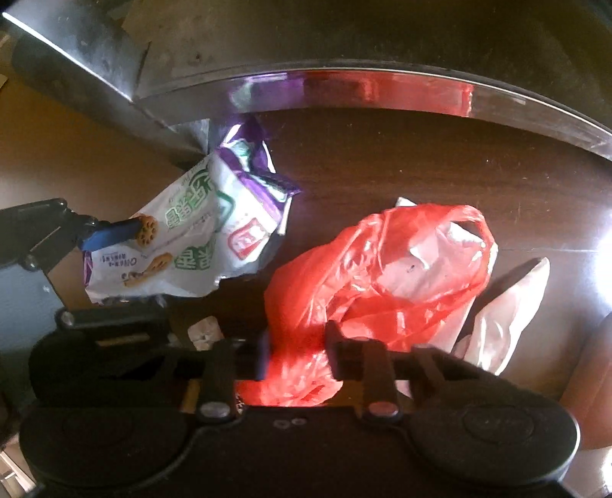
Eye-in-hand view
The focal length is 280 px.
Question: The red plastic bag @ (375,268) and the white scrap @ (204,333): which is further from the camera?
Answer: My answer is the white scrap.

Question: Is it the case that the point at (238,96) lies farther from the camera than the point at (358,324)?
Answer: No.

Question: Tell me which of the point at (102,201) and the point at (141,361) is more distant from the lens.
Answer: The farther one is the point at (102,201).

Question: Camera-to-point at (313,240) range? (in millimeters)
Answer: It's 210 millimetres away.

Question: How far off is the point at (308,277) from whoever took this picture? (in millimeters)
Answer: It's roughly 132 millimetres from the lens.

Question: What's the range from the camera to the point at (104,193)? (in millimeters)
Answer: The depth is 228 millimetres.

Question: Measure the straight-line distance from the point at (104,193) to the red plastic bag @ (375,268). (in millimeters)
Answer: About 255 millimetres, straight-line.

